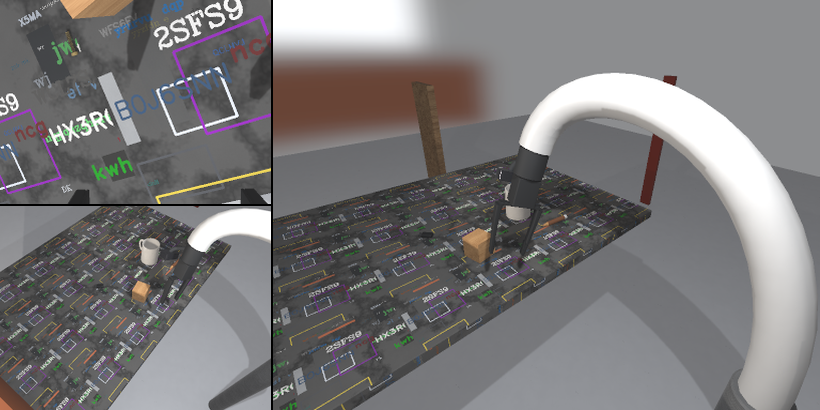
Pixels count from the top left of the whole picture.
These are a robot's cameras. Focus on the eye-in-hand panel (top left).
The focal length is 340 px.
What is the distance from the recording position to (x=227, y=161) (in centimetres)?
22.4

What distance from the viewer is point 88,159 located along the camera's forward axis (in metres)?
0.258

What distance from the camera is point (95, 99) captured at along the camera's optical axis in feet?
0.794

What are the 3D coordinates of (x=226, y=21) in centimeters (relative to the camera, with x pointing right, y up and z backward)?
(5.5, 4.8, -20.0)

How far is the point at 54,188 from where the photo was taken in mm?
275

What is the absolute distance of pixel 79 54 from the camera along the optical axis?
0.237m

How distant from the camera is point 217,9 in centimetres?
20.0

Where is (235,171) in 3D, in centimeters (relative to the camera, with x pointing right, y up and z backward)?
(6.6, -4.5, -22.4)

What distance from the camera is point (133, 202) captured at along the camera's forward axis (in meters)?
0.255

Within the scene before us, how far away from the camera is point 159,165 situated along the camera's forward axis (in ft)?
0.788

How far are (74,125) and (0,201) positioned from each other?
0.107m

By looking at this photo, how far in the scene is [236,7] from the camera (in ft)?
0.643

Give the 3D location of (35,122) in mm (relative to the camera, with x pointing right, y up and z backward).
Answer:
(-77, -15, -264)
